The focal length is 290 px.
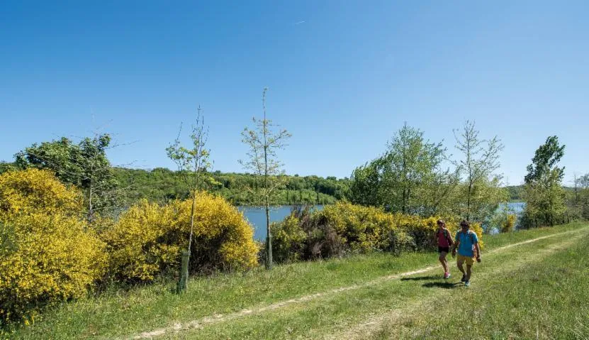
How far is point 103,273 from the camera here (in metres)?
10.3

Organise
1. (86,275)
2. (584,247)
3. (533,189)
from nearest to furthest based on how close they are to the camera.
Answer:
(86,275)
(584,247)
(533,189)

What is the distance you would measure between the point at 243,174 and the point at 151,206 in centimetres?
437

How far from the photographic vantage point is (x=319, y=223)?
18.1 metres

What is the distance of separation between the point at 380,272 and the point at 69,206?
13619mm

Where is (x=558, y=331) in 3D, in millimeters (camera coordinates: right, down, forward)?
(4583, 2802, 5066)

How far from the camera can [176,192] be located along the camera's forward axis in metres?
13.5

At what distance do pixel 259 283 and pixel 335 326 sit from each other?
15.0 ft

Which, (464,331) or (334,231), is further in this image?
(334,231)

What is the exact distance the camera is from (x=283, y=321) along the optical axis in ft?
22.9

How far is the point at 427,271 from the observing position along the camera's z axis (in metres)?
12.2

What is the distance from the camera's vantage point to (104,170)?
14461 millimetres

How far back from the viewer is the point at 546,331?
523 cm

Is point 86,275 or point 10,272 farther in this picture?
point 86,275

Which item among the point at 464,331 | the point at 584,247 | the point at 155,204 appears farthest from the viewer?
the point at 584,247

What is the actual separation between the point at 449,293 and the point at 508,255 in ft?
30.2

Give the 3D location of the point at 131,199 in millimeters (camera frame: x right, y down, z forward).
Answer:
(-8694, 1550, 15586)

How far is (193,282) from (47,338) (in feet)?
15.9

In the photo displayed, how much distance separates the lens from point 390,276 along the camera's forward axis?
11.6 m

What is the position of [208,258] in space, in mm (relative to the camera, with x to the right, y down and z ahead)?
(-3950, 4081, 13461)

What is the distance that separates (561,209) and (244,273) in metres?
45.9

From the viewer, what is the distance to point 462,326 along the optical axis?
5.77 metres

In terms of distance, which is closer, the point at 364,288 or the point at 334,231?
the point at 364,288
